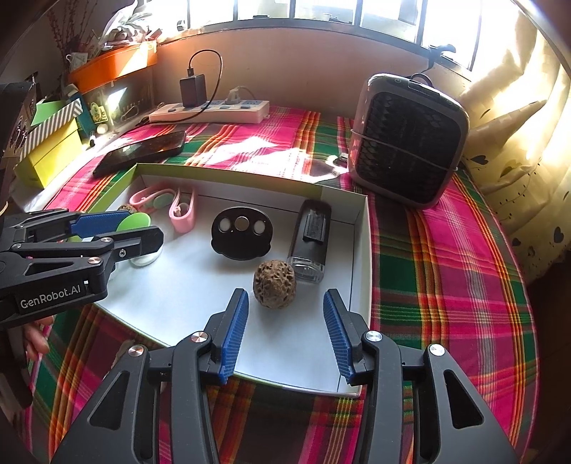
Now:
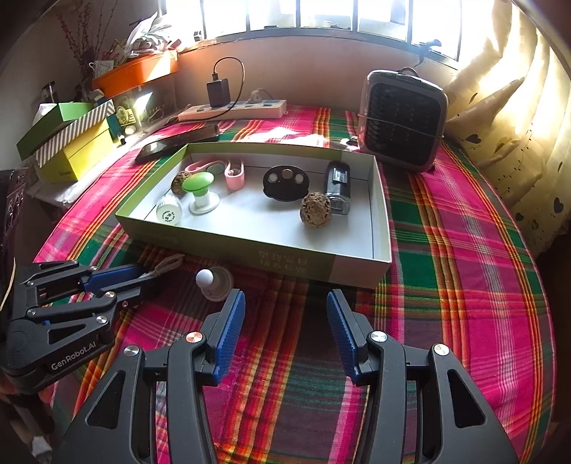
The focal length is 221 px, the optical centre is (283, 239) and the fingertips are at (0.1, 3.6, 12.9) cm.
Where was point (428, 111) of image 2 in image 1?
[444, 136]
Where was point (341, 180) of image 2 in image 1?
[316, 236]
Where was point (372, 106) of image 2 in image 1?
[370, 121]
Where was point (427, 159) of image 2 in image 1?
[433, 196]
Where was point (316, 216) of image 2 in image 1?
[271, 301]
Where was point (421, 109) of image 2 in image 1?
[435, 132]
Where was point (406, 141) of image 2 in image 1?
[410, 172]
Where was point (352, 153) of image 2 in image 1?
[336, 187]
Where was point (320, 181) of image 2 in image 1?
[290, 226]
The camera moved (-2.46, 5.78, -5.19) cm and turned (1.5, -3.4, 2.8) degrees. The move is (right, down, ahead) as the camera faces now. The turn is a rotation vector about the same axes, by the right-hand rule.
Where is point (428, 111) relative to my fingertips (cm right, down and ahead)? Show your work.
In image 1: (444, 136)
Lens distortion: too large to triangulate
Depth ~ 19.0 cm
Right of the camera ~ 17.6 cm
Down from the camera ~ -15.5 cm
Offset = (right, down, depth) - fingertips = (17.6, -15.5, 19.0) - (0.1, 3.6, 12.9) = (17.5, -19.1, 6.1) cm
If I closed now, would that point be between the fingertips? no
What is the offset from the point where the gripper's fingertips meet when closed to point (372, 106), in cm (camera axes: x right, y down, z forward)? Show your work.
In image 1: (370, 121)
Lens distortion: too large to triangulate
Depth ~ 22.6 cm
Right of the camera ~ 11.2 cm
Down from the camera ~ -16.9 cm
Offset = (right, down, depth) - fingertips = (11.2, -16.9, 22.6) - (0.1, 3.6, 12.9) = (11.1, -20.5, 9.7) cm
If I closed now, would that point be between the fingertips? no
